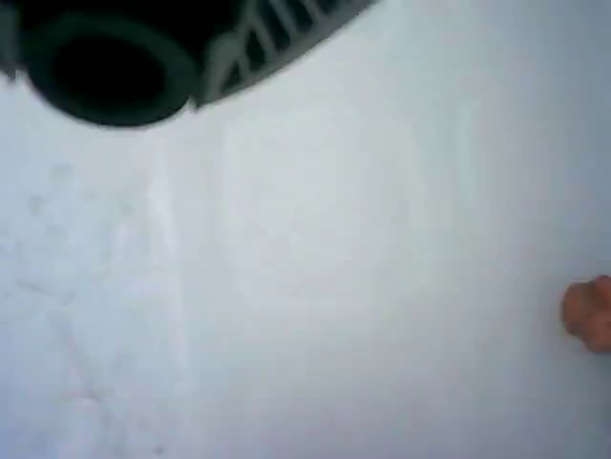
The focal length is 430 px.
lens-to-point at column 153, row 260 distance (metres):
0.263
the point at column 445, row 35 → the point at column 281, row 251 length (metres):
0.155
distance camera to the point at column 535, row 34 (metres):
0.246
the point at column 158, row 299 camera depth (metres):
0.267
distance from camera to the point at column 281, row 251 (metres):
0.263
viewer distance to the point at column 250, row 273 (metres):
0.265
